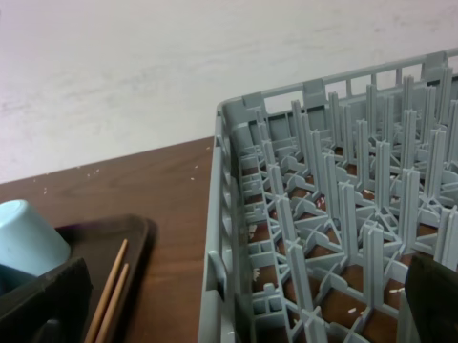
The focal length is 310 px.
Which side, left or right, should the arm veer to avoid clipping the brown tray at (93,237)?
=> Right.
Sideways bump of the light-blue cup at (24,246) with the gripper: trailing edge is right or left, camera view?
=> Right.
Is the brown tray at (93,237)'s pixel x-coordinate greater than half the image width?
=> No.
